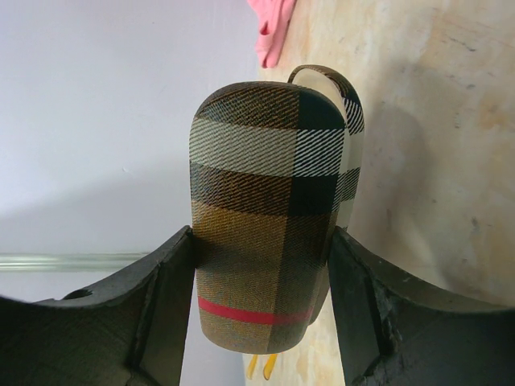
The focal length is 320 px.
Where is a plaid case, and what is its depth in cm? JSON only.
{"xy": [267, 140], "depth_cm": 10.6}
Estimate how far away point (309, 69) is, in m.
0.142
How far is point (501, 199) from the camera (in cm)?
10.7
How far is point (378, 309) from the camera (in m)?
0.081
